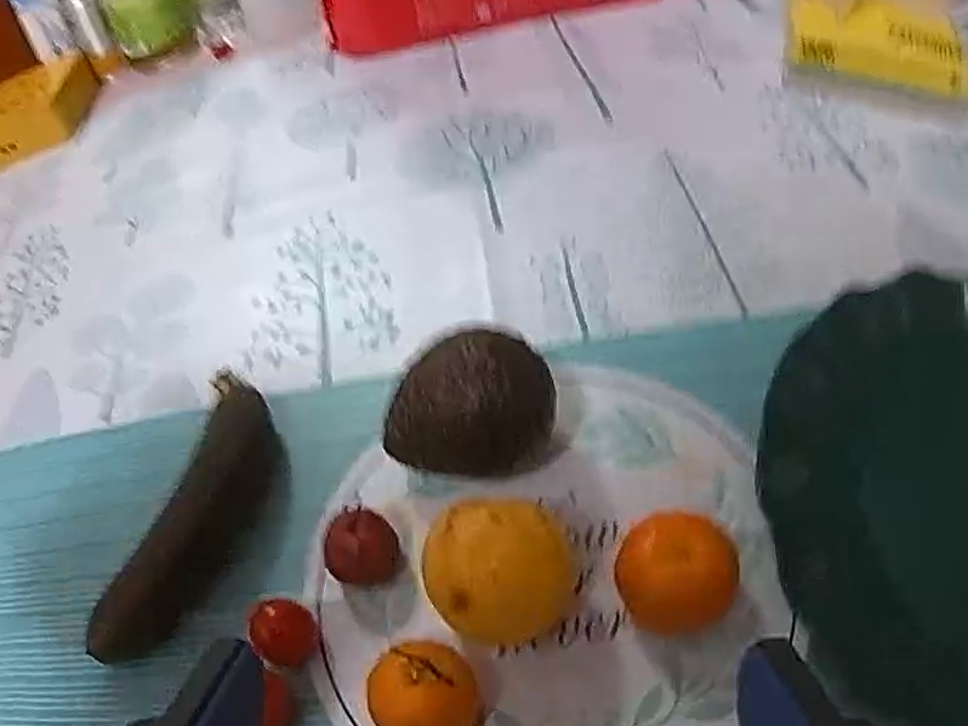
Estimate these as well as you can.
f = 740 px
* **breadth of the small orange at pixel (677, 567):** 4 cm
* **the small orange at pixel (677, 567) ↔ the white plate at pixel (609, 715) distance:** 6 cm
* **depth reading for the white plate at pixel (609, 715):** 25 cm
